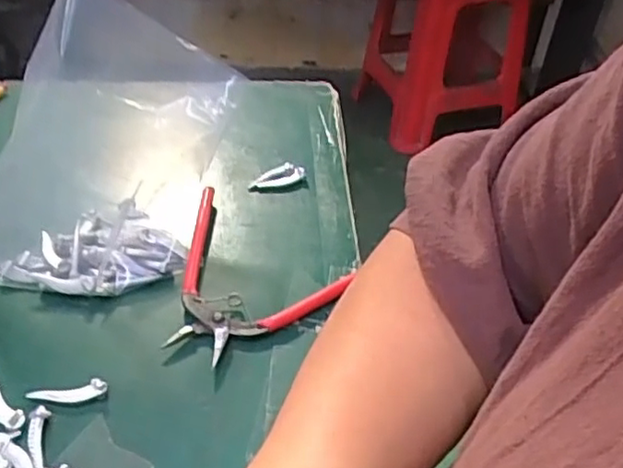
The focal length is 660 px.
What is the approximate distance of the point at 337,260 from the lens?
0.422m

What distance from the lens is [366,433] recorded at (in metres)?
0.249

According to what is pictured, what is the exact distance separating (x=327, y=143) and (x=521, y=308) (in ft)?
0.851

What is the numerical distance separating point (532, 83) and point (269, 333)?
2.326 metres

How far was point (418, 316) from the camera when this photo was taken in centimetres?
29.7

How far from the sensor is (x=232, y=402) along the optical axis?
0.331 metres

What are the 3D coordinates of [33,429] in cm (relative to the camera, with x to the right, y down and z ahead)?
(-13.3, 9.4, 30.6)

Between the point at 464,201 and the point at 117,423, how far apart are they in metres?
0.203

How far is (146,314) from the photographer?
14.71 inches

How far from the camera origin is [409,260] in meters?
0.319

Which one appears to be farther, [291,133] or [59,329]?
[291,133]

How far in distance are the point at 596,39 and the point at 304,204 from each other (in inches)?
91.70

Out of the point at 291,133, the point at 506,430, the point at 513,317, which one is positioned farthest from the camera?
the point at 291,133

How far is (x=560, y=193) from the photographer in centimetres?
26.2

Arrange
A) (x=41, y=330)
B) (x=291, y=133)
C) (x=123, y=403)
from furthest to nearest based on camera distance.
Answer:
(x=291, y=133) > (x=41, y=330) > (x=123, y=403)

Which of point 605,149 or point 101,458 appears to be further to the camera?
point 101,458

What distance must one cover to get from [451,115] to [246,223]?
1.535 meters

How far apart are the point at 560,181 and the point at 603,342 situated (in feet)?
0.279

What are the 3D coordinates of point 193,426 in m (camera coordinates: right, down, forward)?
(-0.059, 0.096, 0.322)

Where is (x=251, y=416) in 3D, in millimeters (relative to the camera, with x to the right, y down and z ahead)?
(-31, 92, 326)

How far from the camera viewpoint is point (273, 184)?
47.4 cm

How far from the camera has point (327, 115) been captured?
0.553 meters
